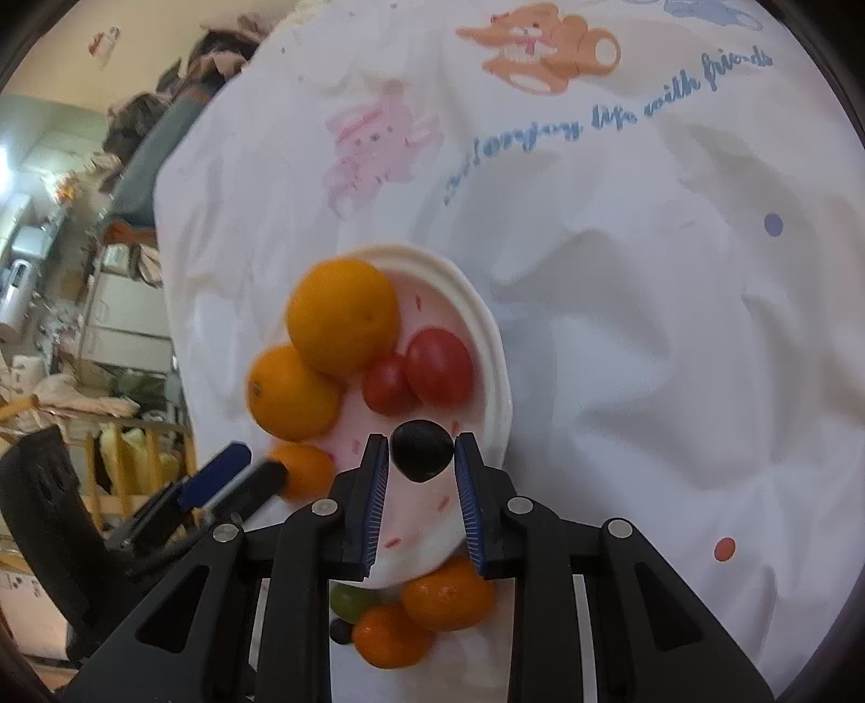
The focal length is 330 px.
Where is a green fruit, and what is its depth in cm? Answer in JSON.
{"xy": [350, 601], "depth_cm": 15.9}
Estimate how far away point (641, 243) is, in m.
0.106
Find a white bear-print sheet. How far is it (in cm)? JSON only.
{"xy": [644, 181], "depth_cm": 11.1}
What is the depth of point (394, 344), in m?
0.181
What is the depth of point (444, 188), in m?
0.178
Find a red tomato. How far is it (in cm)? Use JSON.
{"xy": [439, 372], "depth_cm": 14.5}
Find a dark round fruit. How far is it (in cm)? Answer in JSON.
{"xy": [421, 445], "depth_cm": 11.5}
